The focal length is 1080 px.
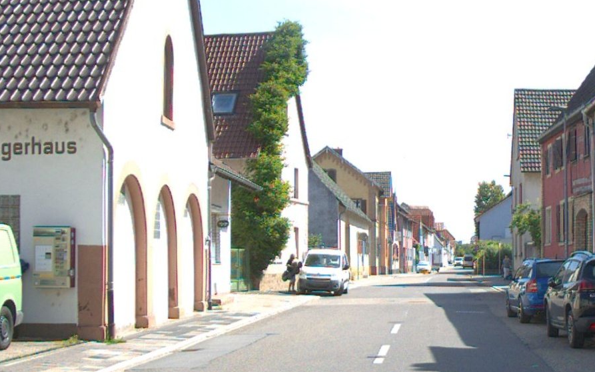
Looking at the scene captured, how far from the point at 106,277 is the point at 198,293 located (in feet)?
33.4

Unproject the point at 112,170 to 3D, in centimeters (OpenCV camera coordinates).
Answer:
(-326, -26, 1982)

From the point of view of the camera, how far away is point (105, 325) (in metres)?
19.6

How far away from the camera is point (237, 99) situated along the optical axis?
47.3m

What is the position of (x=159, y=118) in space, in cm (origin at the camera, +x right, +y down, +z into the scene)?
(-299, -140, 2433)

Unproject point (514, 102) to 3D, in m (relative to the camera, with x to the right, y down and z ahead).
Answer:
(12.79, -4.77, 63.03)

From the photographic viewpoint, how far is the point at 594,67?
46.5 metres

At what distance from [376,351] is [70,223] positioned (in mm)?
6244

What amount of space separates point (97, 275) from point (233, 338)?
282cm

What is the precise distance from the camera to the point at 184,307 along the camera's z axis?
26.9 m

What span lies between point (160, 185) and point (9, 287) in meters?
6.93

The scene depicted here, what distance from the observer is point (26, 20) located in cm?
2118

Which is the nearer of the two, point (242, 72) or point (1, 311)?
point (1, 311)

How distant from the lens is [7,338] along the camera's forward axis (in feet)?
58.6

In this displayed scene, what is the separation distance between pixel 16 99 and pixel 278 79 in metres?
28.2

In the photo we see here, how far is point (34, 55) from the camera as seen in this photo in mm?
20394

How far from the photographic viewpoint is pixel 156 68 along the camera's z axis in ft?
78.6

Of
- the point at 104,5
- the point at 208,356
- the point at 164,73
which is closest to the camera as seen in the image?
the point at 208,356

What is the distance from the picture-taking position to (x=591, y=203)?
34276 mm

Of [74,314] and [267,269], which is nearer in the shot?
[74,314]

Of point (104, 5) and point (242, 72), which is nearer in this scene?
point (104, 5)

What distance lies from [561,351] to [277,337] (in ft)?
19.3

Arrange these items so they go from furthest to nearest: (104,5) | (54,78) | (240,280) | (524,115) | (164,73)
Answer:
(524,115), (240,280), (164,73), (104,5), (54,78)
